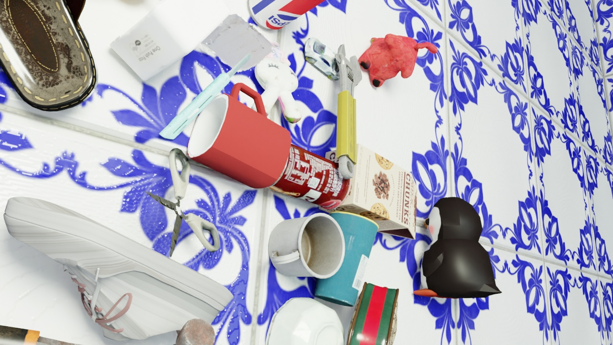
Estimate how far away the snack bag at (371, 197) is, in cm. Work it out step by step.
Endpoints: (334, 209), (415, 237)
Real span ≈ 14.0 cm
Span in pixels = √((415 - 334)² + (237 - 209)²) = 86 px
Focal length ≈ 440 px
Distance from the camera = focal length · real span / span in pixels = 440 · 14.0 / 86 = 71.6 cm
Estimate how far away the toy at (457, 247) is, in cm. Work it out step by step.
Endpoints: (455, 196), (455, 298)
Real span ≈ 18.5 cm
Span in pixels = 298 - 196 = 102 px
Distance from the camera = focal length · real span / span in pixels = 440 · 18.5 / 102 = 79.8 cm
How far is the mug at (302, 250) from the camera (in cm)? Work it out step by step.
Endpoints: (268, 246), (345, 246)
Real span ≈ 10.2 cm
Span in pixels = 345 - 268 = 77 px
Distance from the camera = focal length · real span / span in pixels = 440 · 10.2 / 77 = 58.3 cm
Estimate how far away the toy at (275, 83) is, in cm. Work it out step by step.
Endpoints: (272, 43), (295, 123)
Real span ≈ 11.9 cm
Span in pixels = √((295 - 272)² + (123 - 43)²) = 83 px
Distance from the camera = focal length · real span / span in pixels = 440 · 11.9 / 83 = 63.1 cm
